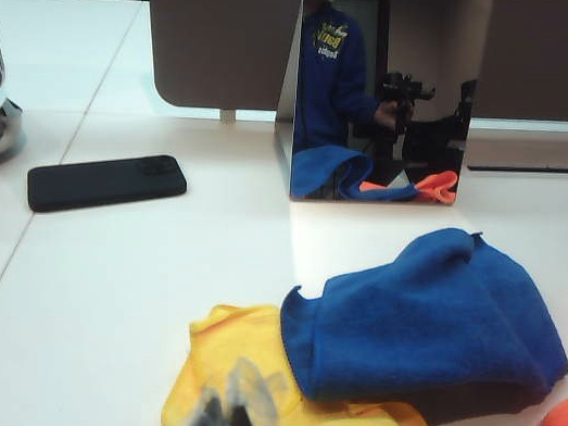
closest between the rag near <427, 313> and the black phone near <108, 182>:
the rag
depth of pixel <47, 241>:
462 mm
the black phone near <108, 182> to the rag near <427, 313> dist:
371 mm
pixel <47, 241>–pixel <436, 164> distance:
421 mm
